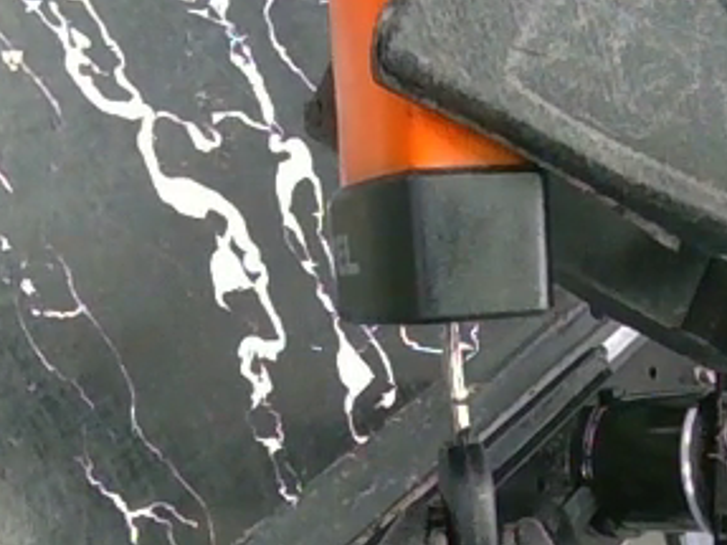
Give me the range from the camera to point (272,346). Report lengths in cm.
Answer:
38.4cm
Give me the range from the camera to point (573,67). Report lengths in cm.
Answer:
11.2cm
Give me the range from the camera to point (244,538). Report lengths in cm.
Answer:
36.6cm
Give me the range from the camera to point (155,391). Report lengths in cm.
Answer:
35.1cm
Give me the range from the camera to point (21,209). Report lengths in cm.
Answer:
33.3cm
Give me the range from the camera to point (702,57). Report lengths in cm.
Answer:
11.5cm
